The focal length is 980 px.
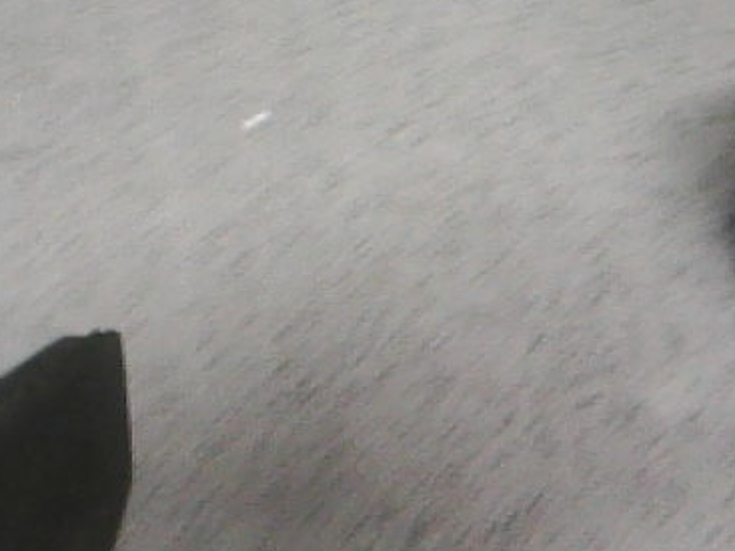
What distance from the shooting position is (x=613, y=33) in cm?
36.6

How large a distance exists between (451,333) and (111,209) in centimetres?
11.7

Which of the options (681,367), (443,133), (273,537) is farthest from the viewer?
(443,133)

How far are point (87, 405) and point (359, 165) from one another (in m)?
0.239

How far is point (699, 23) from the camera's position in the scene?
1.215 ft

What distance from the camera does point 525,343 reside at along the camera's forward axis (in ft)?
1.051

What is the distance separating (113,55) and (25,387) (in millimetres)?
268

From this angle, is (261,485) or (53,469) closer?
(53,469)

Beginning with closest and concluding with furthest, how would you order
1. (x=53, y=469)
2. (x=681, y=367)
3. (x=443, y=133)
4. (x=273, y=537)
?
1. (x=53, y=469)
2. (x=273, y=537)
3. (x=681, y=367)
4. (x=443, y=133)

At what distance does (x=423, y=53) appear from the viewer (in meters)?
0.355

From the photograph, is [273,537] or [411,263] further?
[411,263]

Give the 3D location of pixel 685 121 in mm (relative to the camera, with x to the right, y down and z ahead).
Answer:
(118, -57, 354)

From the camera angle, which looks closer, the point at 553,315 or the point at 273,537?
the point at 273,537

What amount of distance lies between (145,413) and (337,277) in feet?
0.233

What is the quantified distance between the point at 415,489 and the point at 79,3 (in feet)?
0.671

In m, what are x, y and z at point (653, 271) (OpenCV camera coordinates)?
(0.098, -0.001, 0.332)

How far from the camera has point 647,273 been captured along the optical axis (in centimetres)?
33.2

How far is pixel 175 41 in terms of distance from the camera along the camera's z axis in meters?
0.348

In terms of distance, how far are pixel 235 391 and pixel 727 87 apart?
0.213 metres

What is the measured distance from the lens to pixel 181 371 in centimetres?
30.9

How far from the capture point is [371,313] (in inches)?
12.59

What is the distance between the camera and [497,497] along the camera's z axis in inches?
11.94

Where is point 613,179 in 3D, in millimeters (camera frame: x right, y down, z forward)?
(88, -34, 344)
